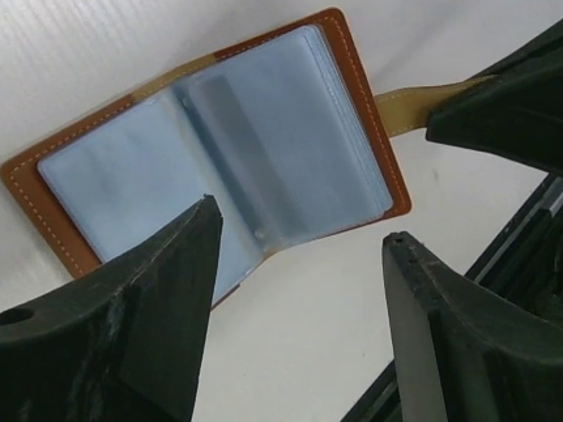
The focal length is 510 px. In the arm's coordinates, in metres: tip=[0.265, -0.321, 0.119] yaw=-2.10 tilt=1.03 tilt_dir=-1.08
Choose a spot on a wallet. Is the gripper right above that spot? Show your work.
Wallet: pixel (269, 126)
Where the gripper would land: (173, 215)
Offset right in the image ≈ 0.032 m
Offset up in the image ≈ 0.037 m
Image right, in the arm's axes = (cos(yaw), sin(yaw)) = (cos(-2.10), sin(-2.10)) = (-0.505, -0.863)
Image up, in the arm's axes = (-sin(yaw), cos(yaw)) = (0.863, -0.505)
Move = offset right × image right + offset up × image up = 0.032 × (-0.505, -0.863) + 0.037 × (0.863, -0.505) = (0.016, -0.046) m
Target = tip + move = (0.265, -0.321) + (0.016, -0.046) = (0.281, -0.367) m
Length of the move = √(0.016² + (-0.046)²) = 0.049 m
Lined up (within 0.02 m)? 0.049 ≥ 0.02, so no
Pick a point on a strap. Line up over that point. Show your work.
Strap: pixel (405, 107)
Where the gripper would land: (173, 215)
Offset right in the image ≈ 0.081 m
Offset up in the image ≈ 0.045 m
Image right, in the arm's axes = (cos(yaw), sin(yaw)) = (cos(-2.10), sin(-2.10)) = (-0.505, -0.863)
Image up, in the arm's axes = (-sin(yaw), cos(yaw)) = (0.863, -0.505)
Move = offset right × image right + offset up × image up = 0.081 × (-0.505, -0.863) + 0.045 × (0.863, -0.505) = (-0.002, -0.093) m
Target = tip + move = (0.265, -0.321) + (-0.002, -0.093) = (0.263, -0.414) m
Length of the move = √((-0.002)² + (-0.093)²) = 0.093 m
Lined up to begin with (within 0.02 m)? 0.093 ≥ 0.02, so no
